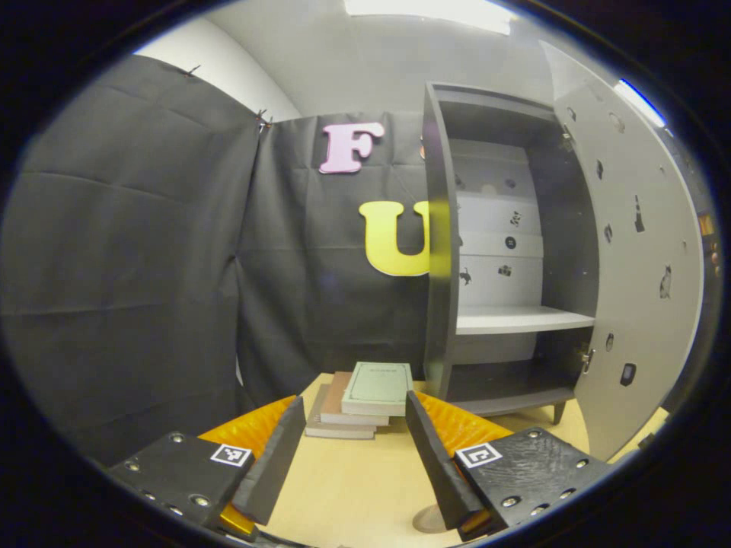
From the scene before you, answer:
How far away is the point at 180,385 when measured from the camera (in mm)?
562

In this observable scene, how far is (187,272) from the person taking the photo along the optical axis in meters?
0.679

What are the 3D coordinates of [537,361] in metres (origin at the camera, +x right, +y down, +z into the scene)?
(0.560, 0.317, 0.591)

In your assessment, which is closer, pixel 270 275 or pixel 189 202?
pixel 189 202

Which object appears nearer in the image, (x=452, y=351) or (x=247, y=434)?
(x=247, y=434)

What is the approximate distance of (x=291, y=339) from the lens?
3.180 feet

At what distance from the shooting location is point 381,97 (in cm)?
187.0

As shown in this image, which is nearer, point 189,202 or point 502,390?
point 502,390

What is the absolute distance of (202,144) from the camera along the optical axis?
67.3 centimetres

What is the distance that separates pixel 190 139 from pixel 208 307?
2.470ft

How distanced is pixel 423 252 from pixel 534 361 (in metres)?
0.606

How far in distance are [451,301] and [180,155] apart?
997mm

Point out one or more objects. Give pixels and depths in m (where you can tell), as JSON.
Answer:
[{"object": "wooden table", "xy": [357, 495]}, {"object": "white shelf", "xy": [517, 320], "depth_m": 0.450}, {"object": "cabinet", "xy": [505, 251], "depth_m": 0.687}]

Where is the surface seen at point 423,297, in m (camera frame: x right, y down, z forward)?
(0.223, 0.100, 0.907)

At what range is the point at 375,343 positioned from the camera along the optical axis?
0.933m

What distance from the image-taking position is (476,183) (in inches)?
28.01

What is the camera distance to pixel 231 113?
2.584 ft

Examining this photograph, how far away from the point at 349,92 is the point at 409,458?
9.712 feet
